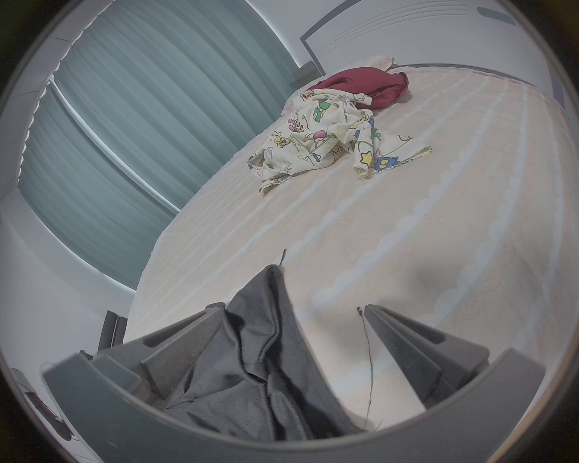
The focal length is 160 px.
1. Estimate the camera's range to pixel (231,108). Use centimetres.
Relative to the camera, pixel (231,108) sits at a depth of 109.3 cm.
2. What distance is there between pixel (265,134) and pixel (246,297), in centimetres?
The 3D distance between pixel (265,134) and pixel (246,297) comes to 94.9 cm.
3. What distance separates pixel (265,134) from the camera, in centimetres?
From the lens, pixel (265,134) is about 85.0 cm away.
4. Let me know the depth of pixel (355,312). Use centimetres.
In this image, the depth of pixel (355,312) is roughly 12.3 cm.
